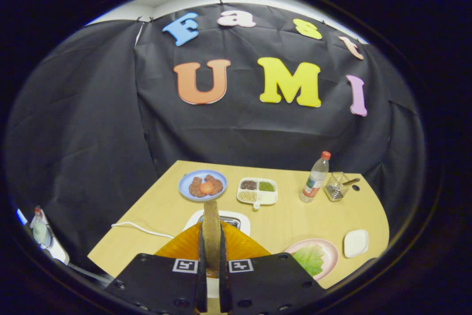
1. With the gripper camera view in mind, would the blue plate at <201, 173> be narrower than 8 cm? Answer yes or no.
no
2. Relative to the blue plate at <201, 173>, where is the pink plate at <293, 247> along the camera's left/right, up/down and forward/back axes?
right 28.2 cm, down 20.1 cm, back 39.6 cm
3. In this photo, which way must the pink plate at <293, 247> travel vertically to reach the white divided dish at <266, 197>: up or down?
up
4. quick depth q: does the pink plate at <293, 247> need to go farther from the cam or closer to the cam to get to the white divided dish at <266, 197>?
farther
